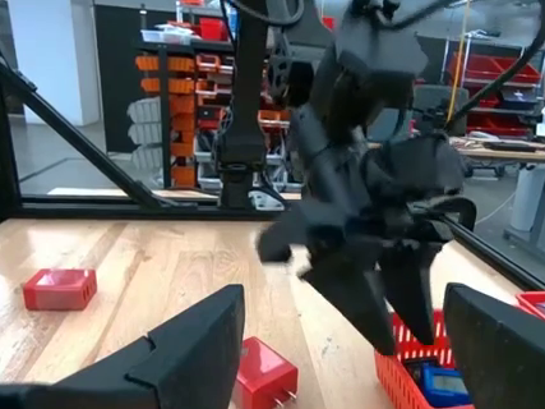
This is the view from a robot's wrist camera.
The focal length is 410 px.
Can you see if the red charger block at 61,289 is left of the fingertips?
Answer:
Yes.
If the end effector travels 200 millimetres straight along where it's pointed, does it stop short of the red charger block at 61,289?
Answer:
Yes.
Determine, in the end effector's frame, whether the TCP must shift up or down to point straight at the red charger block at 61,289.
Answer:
Down.
